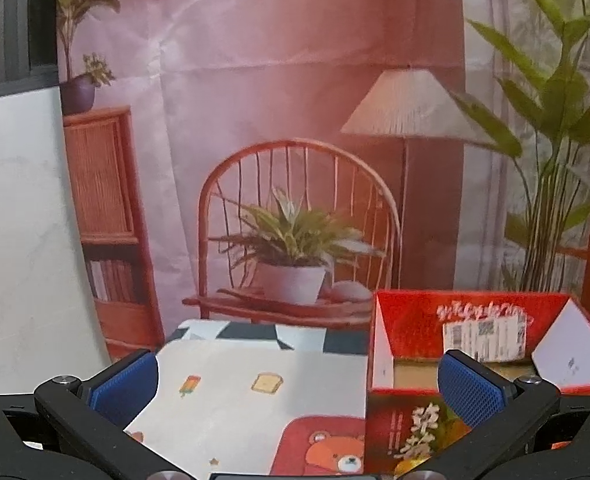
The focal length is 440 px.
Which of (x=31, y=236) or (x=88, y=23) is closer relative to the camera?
(x=88, y=23)

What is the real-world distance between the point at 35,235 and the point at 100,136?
15.18 inches

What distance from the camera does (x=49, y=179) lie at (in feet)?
3.388

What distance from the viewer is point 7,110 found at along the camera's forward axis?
2.997 ft

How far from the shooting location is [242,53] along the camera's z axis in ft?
2.487

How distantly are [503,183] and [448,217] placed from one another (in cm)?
12.5

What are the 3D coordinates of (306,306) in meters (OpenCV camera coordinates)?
(0.024, 0.139, 0.904)

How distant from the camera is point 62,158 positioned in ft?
3.434

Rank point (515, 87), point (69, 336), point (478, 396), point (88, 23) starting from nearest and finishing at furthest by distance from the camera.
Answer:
point (478, 396)
point (515, 87)
point (88, 23)
point (69, 336)

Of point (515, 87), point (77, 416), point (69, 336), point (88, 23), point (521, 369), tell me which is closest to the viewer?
point (77, 416)

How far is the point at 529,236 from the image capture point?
753 mm

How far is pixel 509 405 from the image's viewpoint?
82mm

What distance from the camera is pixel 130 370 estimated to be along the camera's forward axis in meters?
0.119

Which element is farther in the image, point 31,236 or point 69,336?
point 69,336

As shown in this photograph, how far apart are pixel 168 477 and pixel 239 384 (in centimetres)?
59.0

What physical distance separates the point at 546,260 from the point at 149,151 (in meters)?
0.832

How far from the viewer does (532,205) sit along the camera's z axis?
73.3cm

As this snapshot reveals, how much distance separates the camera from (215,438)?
50.8 centimetres

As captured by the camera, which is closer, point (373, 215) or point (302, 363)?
point (302, 363)

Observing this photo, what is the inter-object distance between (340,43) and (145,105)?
16.09 inches

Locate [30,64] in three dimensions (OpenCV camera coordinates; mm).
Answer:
(-786, -525, 1048)

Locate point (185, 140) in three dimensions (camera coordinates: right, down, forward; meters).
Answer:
(-0.218, -0.199, 0.836)

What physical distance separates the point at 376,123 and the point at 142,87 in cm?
47.3
